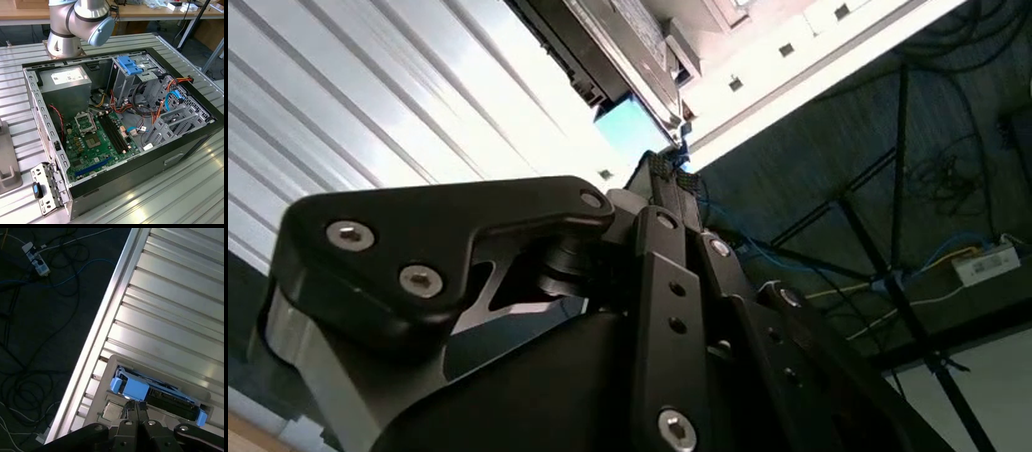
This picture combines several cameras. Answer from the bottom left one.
Taking depth into account, pixel (x=66, y=348) and the ribbed metal desk seen at (x=184, y=320) are 0.941 m apart.
The distance between the lens and the ribbed metal desk seen at (x=184, y=320) is 0.370 m.
Looking through the camera, pixel (x=46, y=329) is about 1.209 m away.
Along the camera's viewing axis, pixel (x=0, y=371) is 1.208 m out.
Looking through the camera, pixel (x=66, y=348) is about 1.198 m away.
In camera coordinates, pixel (x=21, y=361) has a depth of 1.205 m.
Pixel (x=129, y=429) sits 0.102 m from the camera.
In this image, the depth of pixel (x=144, y=391) is roughly 0.210 m.
